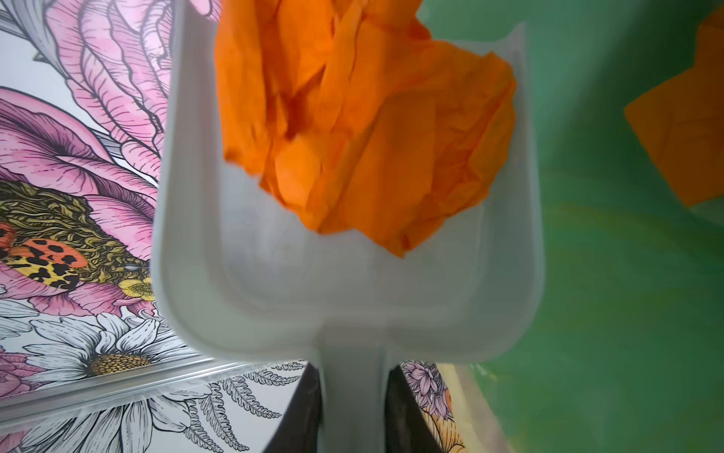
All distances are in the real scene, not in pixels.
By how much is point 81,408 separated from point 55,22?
62.4cm

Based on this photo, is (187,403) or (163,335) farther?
(187,403)

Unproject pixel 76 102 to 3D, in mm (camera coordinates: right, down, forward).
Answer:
(-212, -82, 194)

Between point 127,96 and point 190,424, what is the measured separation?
540mm

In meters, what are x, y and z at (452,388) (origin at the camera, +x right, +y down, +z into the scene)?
(0.051, 0.082, 0.132)

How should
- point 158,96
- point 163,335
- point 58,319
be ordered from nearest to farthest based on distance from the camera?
point 158,96
point 58,319
point 163,335

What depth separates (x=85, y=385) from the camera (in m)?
0.474

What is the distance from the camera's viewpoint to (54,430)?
45.2 cm

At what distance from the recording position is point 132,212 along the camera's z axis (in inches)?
10.64

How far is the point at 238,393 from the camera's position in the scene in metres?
0.511

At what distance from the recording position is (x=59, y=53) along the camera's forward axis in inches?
6.82

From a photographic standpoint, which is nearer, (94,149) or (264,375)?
(94,149)

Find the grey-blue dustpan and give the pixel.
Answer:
[274,282]

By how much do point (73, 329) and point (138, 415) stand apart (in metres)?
0.211

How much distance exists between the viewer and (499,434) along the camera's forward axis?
11.0 cm

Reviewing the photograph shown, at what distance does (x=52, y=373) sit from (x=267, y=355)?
25.41 inches

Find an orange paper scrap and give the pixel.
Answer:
(364, 129)

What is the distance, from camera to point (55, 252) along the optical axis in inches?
11.16

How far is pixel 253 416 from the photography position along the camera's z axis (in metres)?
0.490
